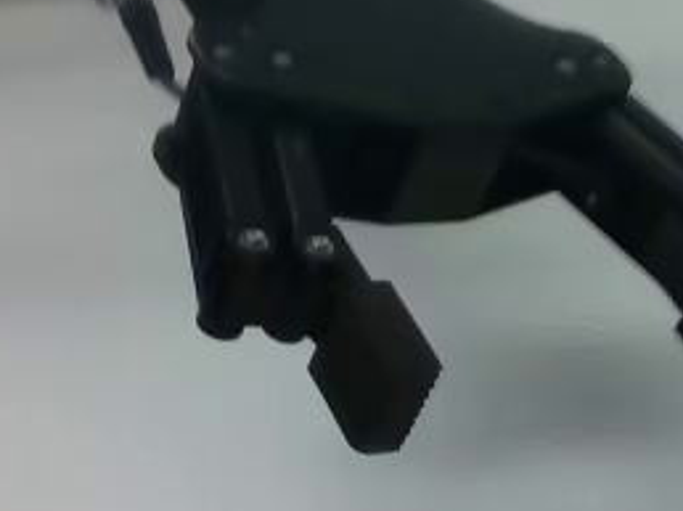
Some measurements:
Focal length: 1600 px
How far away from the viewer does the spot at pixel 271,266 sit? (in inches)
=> Approximately 10.2 inches.
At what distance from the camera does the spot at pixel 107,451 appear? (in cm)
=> About 42.9 centimeters.
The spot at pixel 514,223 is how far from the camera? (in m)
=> It's about 0.516 meters away.
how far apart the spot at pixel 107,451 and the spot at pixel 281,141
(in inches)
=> It's about 7.0 inches.
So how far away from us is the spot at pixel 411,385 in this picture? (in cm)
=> About 24.9 centimeters.
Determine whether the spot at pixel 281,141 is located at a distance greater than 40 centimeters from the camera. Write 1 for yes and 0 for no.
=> 0
